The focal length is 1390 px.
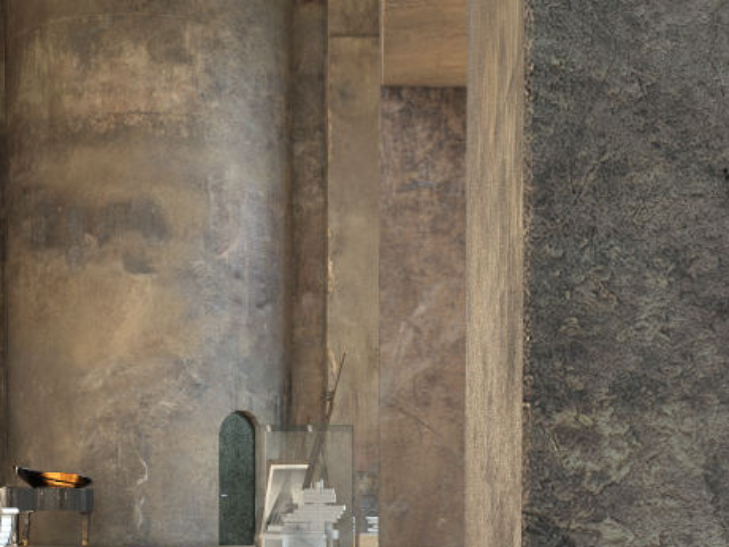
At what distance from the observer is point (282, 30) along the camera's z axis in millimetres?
25367

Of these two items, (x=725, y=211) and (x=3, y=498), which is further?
(x=3, y=498)

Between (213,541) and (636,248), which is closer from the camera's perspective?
(636,248)

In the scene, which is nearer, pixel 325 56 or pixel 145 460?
pixel 145 460

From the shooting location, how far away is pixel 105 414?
22809 millimetres

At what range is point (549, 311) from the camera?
172 cm

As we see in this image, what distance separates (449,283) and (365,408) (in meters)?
6.99

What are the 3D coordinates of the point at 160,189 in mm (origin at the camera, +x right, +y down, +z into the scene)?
(-3316, -1320, 23418)

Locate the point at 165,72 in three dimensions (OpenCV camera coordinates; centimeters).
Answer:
(-323, -319, 2374)

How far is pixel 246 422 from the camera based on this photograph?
23.7 metres

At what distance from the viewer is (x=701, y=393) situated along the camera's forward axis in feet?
5.58

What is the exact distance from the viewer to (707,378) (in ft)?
5.59

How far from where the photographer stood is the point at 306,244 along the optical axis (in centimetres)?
2519

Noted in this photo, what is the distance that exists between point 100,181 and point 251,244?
104 inches

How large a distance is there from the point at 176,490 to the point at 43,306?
3.82 m

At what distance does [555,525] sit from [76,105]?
22815 mm

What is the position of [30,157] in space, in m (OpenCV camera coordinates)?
(-5.58, -1.87, 24.18)

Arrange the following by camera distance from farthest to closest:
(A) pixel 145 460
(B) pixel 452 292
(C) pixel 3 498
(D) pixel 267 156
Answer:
(D) pixel 267 156 → (A) pixel 145 460 → (C) pixel 3 498 → (B) pixel 452 292

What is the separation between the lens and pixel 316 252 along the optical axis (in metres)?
25.2

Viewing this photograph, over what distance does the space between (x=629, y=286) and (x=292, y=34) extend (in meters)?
24.4

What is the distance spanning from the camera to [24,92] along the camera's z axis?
24498 millimetres

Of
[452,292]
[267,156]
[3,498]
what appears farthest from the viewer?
[267,156]

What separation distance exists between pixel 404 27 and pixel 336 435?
4568cm
